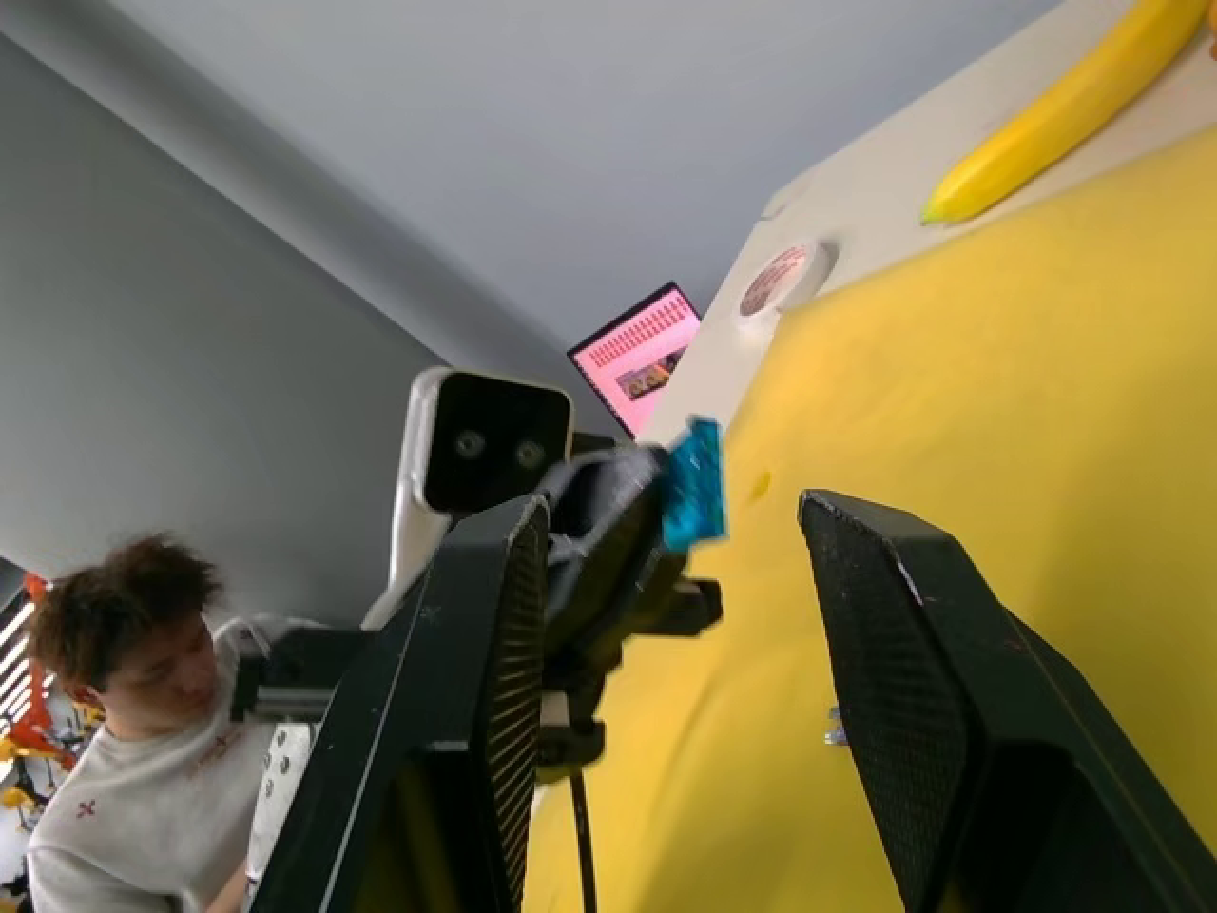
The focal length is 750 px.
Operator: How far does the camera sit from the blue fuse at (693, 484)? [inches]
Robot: The depth is 4.7 in.
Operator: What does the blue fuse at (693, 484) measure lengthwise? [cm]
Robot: 2.1 cm or so.
